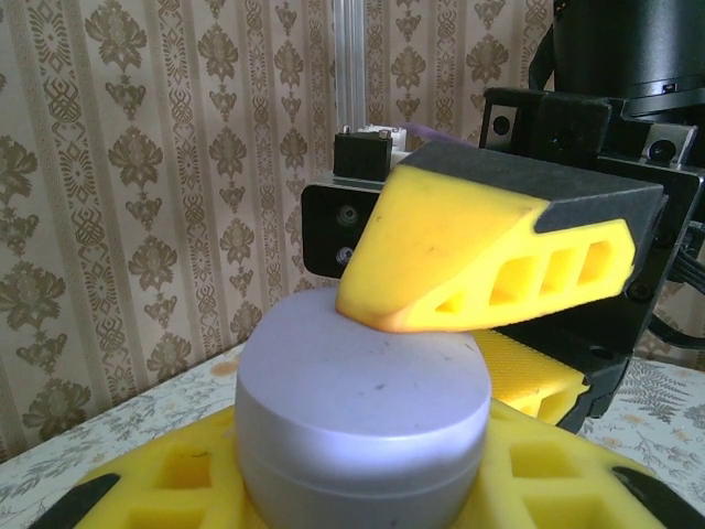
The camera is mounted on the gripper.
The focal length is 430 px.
please estimate depth for the spot at pixel [492, 342]
Tell me briefly. Roughly 13.0 centimeters.
quick check: the spot at pixel [133, 63] or the spot at pixel [354, 317] closer to cam? Tell me briefly. The spot at pixel [354, 317], it seems.
Between the spot at pixel [321, 56] and the spot at pixel [404, 20], what's the distance? Answer in a sentence. The distance is about 15.9 centimeters.
